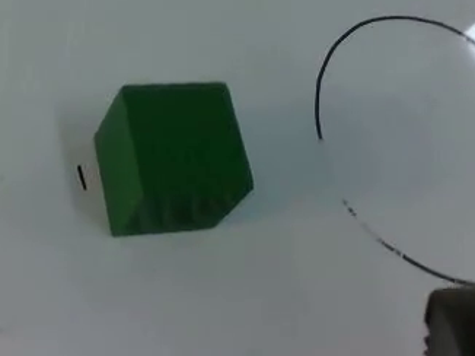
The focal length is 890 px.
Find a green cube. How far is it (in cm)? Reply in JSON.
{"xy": [171, 158], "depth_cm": 35.8}
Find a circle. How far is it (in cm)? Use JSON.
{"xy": [442, 152], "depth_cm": 46.7}
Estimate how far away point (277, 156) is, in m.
0.437
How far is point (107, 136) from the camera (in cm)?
38.8
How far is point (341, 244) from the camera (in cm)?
42.3
